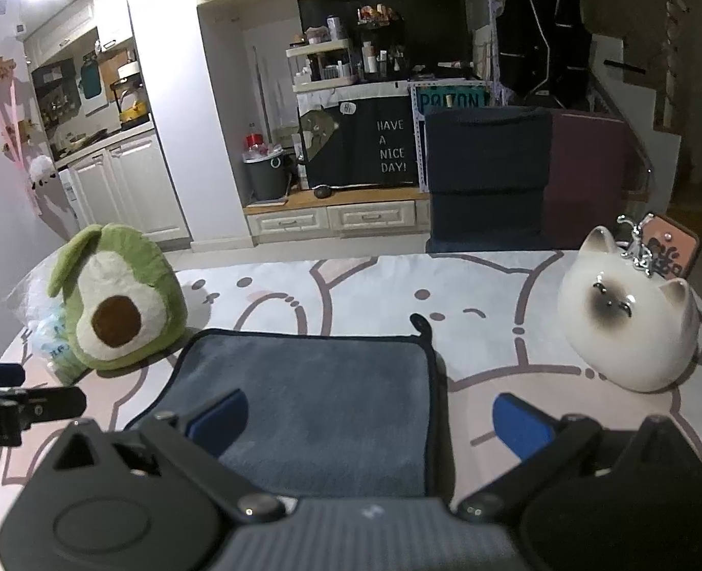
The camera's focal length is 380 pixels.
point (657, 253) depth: 28 cm
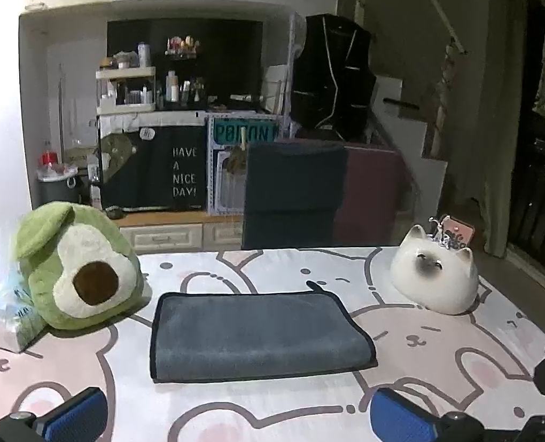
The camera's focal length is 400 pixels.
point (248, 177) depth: 136 cm
